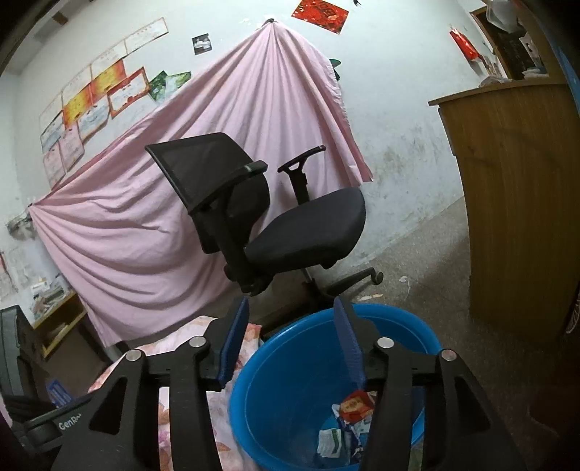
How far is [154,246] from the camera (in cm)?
95.1

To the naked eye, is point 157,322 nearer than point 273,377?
No

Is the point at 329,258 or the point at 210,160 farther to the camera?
the point at 210,160

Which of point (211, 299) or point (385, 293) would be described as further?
point (211, 299)

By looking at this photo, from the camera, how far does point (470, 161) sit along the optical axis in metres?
0.371

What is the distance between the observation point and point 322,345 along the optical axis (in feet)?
1.131

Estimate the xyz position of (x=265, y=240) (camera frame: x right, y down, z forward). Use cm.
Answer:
(-6.2, -0.5, 64.7)

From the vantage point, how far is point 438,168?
3.995 ft

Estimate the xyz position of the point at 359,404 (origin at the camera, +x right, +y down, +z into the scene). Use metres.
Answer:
(0.146, 0.331, 0.348)

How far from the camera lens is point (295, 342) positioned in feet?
1.102

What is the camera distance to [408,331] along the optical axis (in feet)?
0.810

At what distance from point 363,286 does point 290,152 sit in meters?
0.757

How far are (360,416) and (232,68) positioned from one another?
1.412 metres

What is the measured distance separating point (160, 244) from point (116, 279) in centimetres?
36.0

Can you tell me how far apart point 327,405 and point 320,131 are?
42.92 inches

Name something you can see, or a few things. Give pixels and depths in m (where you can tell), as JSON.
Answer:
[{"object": "wooden cabinet", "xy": [518, 203]}, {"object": "bucket", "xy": [395, 326], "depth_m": 0.270}, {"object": "red wrapper", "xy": [357, 408], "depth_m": 0.344}, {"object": "pink sheet", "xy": [174, 225], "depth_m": 0.959}, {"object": "black office chair", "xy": [283, 217]}]

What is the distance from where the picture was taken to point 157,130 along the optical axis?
2.762 feet

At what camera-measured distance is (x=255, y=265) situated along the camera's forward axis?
0.554 meters
